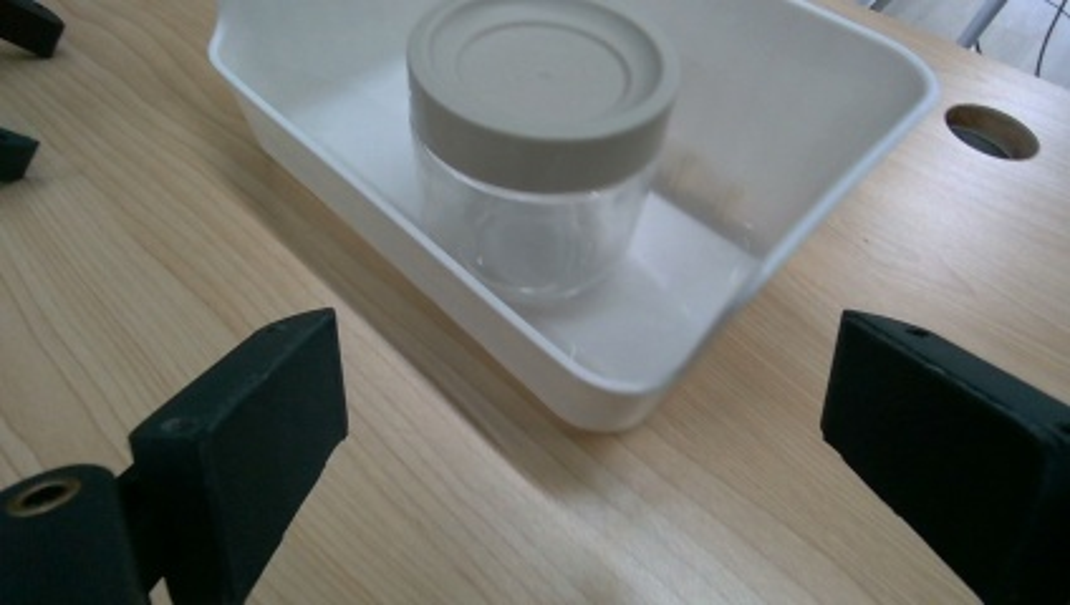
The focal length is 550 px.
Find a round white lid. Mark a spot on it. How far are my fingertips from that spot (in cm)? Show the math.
Where the fingertips would meet: pixel (577, 334), depth ≈ 11.2 cm
Round white lid: pixel (543, 76), depth ≈ 16.4 cm
Ahead = object depth - fingertip depth = 16.4 - 11.2 = 5.2 cm
Right of the fingertips ≈ -0.6 cm
Down from the fingertips ≈ -7.4 cm
Total distance = √(ahead² + right² + down²) = √(5.2² + (-0.6)² + (-7.4)²) = 9.1 cm
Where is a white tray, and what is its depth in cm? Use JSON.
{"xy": [803, 94], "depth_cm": 19.9}
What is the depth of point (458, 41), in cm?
16.5
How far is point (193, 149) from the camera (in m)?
0.253
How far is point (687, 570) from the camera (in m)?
0.164
